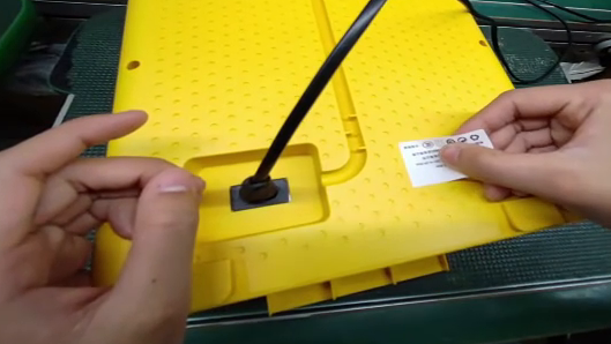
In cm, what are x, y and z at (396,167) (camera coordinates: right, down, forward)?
(4.6, -0.3, 19.5)

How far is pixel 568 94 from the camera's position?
147mm

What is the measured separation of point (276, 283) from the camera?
0.608 feet

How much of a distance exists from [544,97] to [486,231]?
3.52 inches

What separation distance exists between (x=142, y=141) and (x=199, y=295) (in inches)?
3.50

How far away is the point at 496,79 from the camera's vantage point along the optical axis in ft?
0.69

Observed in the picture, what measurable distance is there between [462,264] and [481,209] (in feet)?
0.67

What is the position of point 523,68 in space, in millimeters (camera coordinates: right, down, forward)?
(283, -166, 419)

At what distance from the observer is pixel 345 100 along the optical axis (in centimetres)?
20.6

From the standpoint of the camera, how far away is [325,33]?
8.49 inches

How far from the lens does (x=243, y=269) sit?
184 millimetres

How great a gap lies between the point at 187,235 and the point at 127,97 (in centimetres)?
10.9

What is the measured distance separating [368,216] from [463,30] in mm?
172

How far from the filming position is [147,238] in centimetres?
14.6

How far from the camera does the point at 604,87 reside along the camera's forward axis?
0.14m

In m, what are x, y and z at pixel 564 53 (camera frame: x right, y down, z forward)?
(0.513, -0.290, 0.610)

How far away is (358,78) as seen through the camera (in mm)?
207
